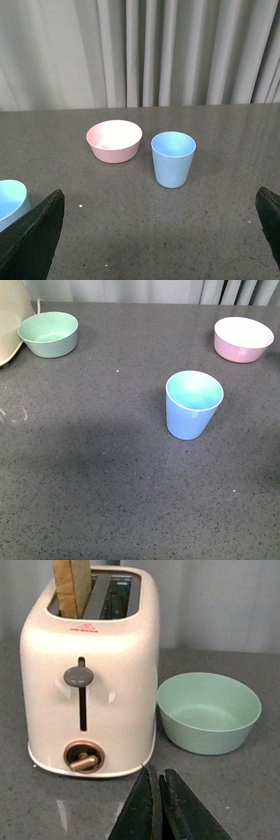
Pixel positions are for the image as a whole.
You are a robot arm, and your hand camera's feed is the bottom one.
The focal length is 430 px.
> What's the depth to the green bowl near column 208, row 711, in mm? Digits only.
547
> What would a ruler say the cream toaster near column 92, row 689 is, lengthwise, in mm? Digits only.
184
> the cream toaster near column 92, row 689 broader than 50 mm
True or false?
True
